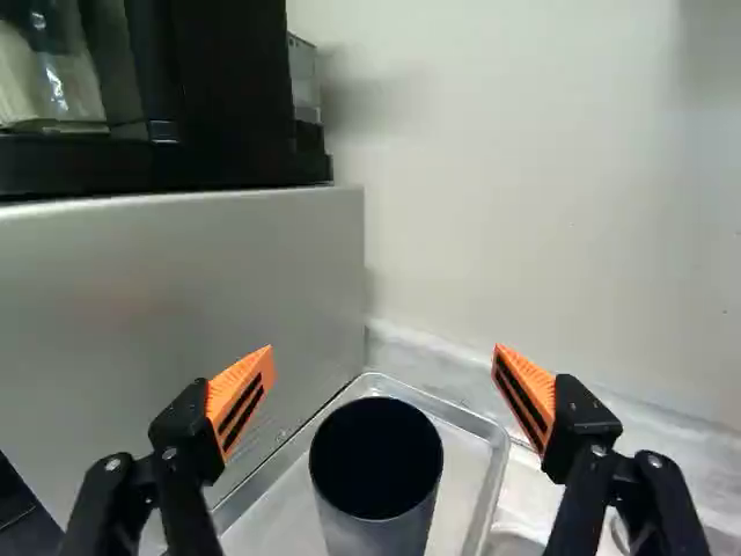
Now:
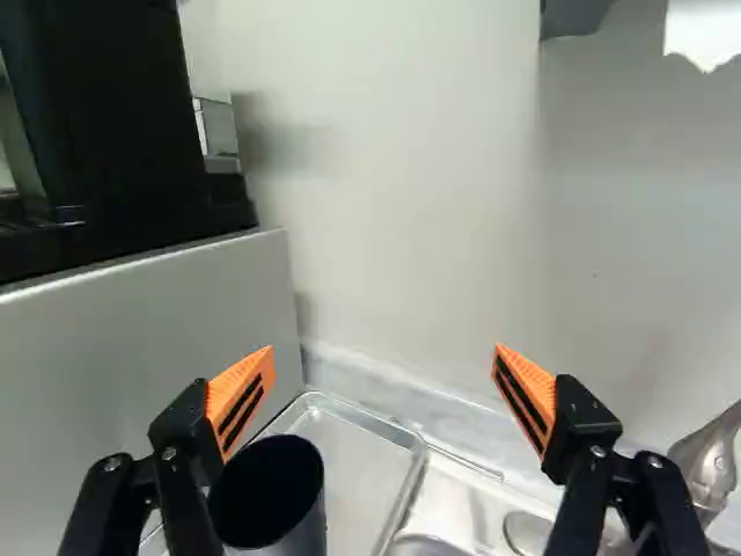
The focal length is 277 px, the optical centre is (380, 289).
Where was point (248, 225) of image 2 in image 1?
[323, 179]
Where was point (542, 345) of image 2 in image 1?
[665, 322]
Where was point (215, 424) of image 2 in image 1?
on the gripper
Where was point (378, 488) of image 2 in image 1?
[456, 479]
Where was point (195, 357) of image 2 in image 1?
[273, 312]
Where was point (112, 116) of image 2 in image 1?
[211, 30]
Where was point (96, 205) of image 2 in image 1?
[189, 126]
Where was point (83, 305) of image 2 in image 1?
[175, 229]
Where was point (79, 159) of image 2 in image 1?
[176, 70]
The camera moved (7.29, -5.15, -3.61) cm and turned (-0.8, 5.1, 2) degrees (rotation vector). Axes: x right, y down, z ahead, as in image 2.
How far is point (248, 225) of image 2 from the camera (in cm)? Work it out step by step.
In image 1: (323, 179)
Lens distortion: small
Corrected for the turn = (323, 179) rotated by (0.8, -5.1, -2) degrees = (292, 174)
Shift in y = 174 - 225 = -51 px
Pixels from centre = 174 - 289 = -115 px
Depth = (focal length * move down - pixels from centre * move ahead) / shift = (277 * (-5.15) - (-115) * (-3.61)) / (-51) = (-1426.55 - 415.15) / (-51) = -1841.7 / (-51) = 36.1 cm
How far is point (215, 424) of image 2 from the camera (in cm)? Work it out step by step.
In image 1: it moves with the camera, so can't triangulate
Estimated depth ≈ 11.8 cm
